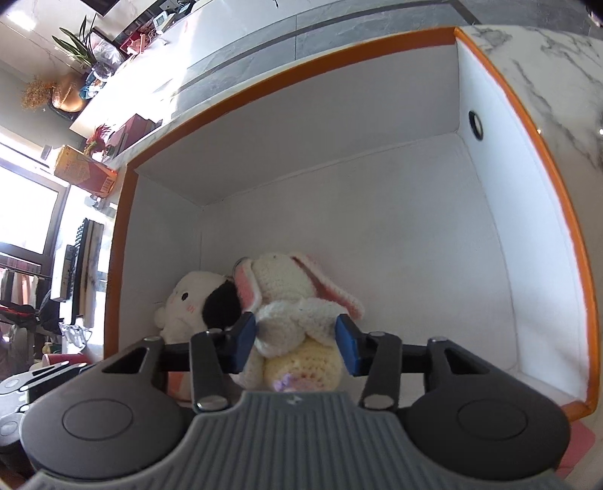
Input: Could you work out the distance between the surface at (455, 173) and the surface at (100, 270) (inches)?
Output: 21.5 in
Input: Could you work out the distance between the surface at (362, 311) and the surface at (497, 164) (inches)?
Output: 5.6 in
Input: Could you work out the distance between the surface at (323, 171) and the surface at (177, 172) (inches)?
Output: 5.6 in
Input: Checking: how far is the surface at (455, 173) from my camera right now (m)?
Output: 0.202 m
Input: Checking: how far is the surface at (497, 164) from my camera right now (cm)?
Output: 14.3 cm
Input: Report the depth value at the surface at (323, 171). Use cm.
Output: 25.9 cm
